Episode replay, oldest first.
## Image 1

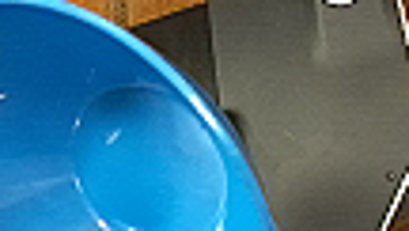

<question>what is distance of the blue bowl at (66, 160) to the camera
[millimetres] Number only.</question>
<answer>179</answer>
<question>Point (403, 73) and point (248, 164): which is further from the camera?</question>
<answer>point (403, 73)</answer>
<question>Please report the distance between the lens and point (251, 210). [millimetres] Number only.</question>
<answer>120</answer>
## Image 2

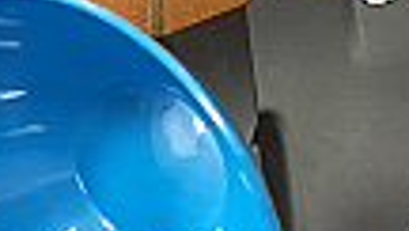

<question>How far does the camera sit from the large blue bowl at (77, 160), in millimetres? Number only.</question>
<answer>185</answer>
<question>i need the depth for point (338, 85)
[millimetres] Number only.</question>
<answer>416</answer>
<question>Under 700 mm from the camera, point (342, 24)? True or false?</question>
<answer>True.</answer>
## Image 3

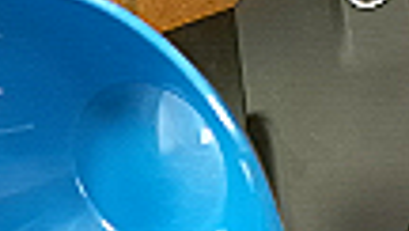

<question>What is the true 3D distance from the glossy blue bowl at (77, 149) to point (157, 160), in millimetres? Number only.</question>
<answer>44</answer>
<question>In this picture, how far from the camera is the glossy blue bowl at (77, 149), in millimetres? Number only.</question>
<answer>174</answer>
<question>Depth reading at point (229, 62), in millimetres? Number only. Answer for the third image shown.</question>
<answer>516</answer>
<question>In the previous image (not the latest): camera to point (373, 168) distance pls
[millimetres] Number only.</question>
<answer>381</answer>
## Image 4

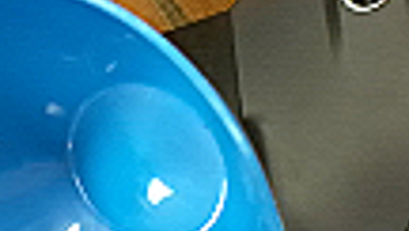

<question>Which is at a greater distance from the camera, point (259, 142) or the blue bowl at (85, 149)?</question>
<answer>point (259, 142)</answer>
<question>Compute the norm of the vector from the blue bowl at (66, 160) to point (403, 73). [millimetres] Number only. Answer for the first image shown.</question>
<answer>359</answer>
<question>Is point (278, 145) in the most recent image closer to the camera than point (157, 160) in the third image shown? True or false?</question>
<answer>False.</answer>
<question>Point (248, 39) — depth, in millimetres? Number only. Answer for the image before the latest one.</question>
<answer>485</answer>
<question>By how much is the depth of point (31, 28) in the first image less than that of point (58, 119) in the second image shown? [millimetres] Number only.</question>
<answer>51</answer>
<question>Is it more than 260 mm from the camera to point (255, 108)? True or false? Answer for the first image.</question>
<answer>True.</answer>
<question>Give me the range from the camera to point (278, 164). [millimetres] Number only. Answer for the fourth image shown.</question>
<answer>434</answer>
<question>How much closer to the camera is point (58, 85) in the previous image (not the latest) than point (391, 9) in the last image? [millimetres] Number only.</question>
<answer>249</answer>
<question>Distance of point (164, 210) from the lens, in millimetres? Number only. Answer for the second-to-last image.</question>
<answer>164</answer>
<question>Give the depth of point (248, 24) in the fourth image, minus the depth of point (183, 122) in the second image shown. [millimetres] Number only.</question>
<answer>353</answer>
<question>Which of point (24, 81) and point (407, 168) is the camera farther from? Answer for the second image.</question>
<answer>point (407, 168)</answer>
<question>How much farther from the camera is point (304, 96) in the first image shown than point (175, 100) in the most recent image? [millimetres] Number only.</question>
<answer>274</answer>
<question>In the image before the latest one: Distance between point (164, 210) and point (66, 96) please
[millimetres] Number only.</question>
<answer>71</answer>
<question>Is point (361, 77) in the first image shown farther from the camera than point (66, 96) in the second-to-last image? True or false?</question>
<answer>True.</answer>
